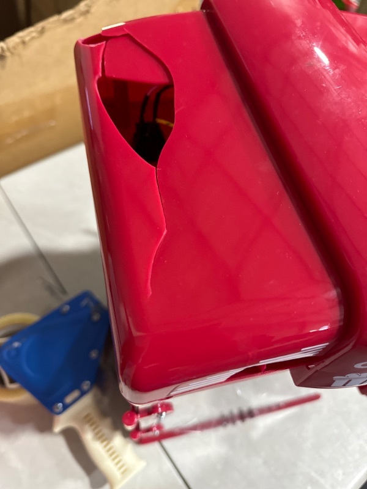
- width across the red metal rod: 7 millimetres
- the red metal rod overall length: 186 millimetres
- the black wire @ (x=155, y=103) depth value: 580 millimetres
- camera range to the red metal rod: 648 millimetres
